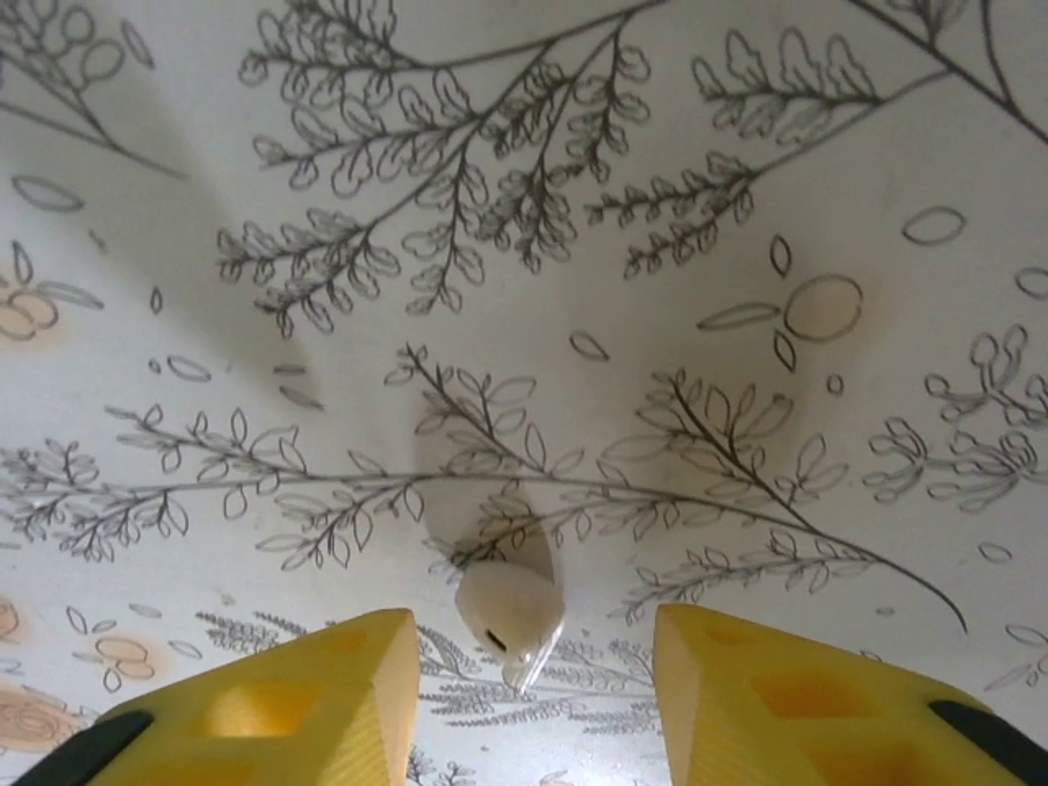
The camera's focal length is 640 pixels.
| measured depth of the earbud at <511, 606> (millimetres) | 98 |
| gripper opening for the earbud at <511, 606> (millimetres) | 15 |
